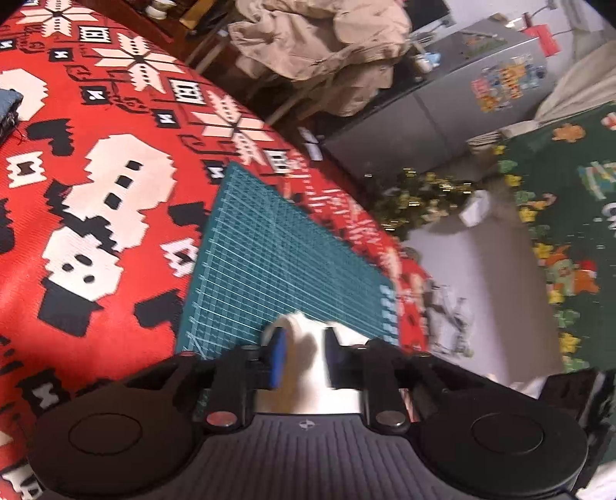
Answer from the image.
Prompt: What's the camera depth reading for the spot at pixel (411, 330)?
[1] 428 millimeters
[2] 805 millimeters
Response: 1

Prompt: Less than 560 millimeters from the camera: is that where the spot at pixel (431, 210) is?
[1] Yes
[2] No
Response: 2

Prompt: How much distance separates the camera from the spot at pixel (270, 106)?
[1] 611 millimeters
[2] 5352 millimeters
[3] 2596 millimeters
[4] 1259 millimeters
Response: 4

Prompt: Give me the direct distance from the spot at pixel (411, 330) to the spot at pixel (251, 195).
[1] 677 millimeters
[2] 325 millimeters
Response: 2

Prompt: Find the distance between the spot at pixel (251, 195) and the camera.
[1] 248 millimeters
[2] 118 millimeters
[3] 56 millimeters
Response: 1

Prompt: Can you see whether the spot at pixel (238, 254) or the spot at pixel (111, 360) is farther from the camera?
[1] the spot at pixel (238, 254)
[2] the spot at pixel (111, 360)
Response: 1

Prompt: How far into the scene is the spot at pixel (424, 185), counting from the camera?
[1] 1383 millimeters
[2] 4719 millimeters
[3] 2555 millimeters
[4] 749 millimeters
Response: 1

